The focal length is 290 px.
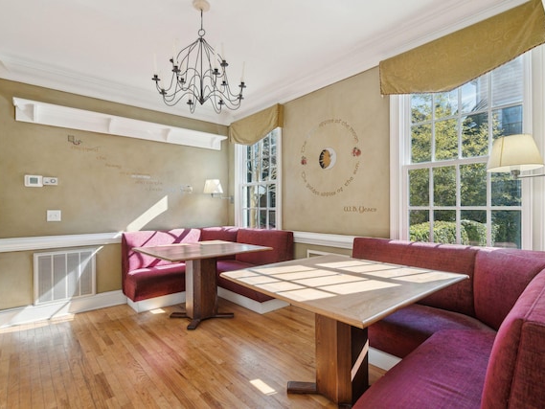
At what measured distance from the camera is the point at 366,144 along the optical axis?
2.99 metres

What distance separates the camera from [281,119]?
12.9 feet

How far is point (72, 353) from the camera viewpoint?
248 cm

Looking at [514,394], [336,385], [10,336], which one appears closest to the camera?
[514,394]

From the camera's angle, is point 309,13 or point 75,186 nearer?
point 309,13

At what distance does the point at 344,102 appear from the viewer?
3191 mm

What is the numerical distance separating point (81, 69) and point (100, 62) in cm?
35

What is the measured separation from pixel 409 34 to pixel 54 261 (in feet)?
14.4

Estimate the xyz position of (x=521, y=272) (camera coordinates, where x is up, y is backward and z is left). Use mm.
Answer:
(-410, -1711, -1504)

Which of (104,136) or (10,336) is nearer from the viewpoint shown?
(10,336)

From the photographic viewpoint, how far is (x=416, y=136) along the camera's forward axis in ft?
8.83

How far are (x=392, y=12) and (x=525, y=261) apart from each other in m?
2.12

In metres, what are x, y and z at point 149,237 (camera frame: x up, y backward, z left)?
(-0.42, -3.82, 1.59)

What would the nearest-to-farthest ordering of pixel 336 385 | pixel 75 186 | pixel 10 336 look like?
pixel 336 385 < pixel 10 336 < pixel 75 186

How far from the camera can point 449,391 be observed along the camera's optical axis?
3.76 ft

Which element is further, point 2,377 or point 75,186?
point 75,186

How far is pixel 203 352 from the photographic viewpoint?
8.02ft

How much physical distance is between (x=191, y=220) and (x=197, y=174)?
73cm

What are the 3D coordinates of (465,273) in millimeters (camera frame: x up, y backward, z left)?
(-497, -2055, -1390)

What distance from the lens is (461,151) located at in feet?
7.90

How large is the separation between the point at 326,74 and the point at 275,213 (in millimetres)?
1918

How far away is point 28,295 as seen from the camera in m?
3.26

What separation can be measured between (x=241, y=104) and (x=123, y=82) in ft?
5.29
